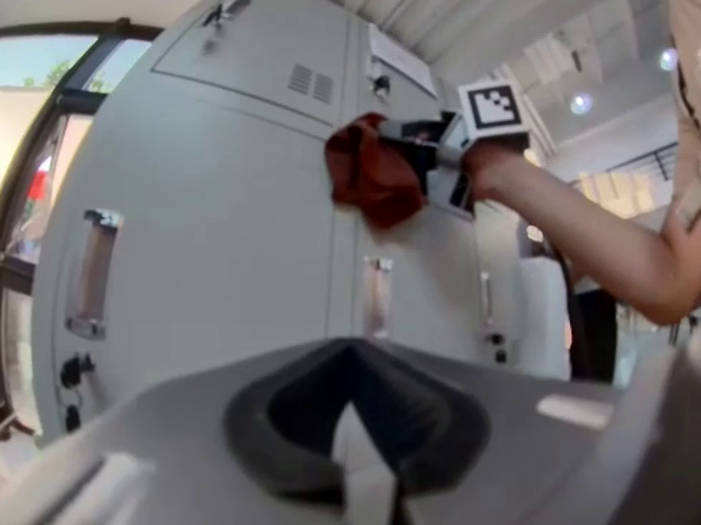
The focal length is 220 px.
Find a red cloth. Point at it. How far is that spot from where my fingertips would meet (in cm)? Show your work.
Where the fingertips would meet: pixel (361, 331), depth ≈ 11.0 cm
Red cloth: pixel (370, 179), depth ≈ 24.9 cm
Ahead = object depth − fingertip depth = 24.9 − 11.0 = 13.9 cm
Right of the fingertips ≈ 2.0 cm
Down from the fingertips ≈ -11.6 cm
Total distance = √(ahead² + right² + down²) = √(13.9² + 2.0² + (-11.6)²) = 18.2 cm
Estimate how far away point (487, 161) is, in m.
0.205
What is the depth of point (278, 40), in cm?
27.6
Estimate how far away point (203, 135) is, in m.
0.192
